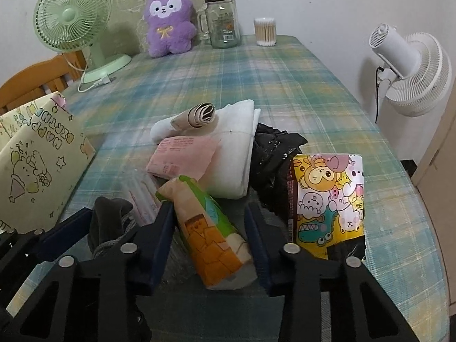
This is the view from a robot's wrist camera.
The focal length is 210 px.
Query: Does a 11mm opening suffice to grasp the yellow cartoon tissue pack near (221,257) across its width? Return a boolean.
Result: false
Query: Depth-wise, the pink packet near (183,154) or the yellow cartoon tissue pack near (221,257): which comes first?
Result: yellow cartoon tissue pack
